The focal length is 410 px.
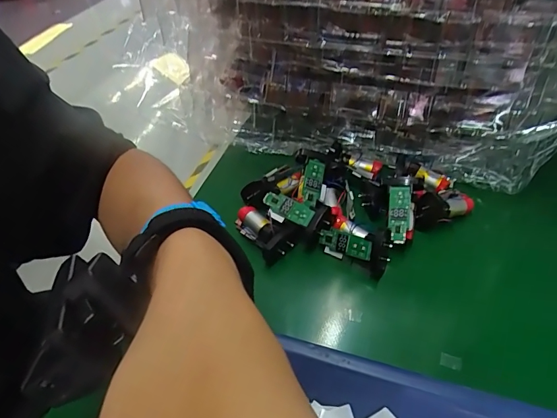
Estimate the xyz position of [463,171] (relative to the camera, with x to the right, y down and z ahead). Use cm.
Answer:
(16.1, -3.3, 34.8)

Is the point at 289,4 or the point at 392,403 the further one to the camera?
the point at 289,4

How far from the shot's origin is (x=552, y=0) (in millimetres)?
220

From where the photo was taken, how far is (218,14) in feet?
1.025

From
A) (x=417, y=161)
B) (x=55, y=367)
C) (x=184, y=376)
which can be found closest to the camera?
(x=184, y=376)

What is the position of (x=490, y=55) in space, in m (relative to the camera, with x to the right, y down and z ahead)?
(0.144, -0.104, 0.272)

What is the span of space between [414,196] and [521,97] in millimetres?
102

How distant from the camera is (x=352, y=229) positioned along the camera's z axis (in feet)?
0.998

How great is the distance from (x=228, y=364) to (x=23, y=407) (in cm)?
27.3

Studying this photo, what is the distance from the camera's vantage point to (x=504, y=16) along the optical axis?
0.242 metres

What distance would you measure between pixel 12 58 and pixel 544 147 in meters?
0.372

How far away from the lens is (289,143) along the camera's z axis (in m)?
0.400

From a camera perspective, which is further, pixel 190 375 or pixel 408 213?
pixel 408 213

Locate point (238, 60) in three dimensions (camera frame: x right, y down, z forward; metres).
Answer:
(-0.035, -0.131, 0.361)

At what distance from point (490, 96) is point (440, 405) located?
0.217 meters

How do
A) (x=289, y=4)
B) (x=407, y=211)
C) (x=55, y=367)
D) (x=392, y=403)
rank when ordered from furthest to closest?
(x=407, y=211) → (x=289, y=4) → (x=392, y=403) → (x=55, y=367)

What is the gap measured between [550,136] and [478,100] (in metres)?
0.060

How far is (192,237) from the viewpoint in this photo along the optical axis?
0.171 metres

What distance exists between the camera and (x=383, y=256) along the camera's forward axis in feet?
0.937

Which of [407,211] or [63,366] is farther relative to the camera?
[407,211]

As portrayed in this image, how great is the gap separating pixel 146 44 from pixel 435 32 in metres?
0.387

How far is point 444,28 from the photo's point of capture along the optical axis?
0.245 m

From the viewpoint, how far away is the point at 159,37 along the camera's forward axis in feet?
1.707
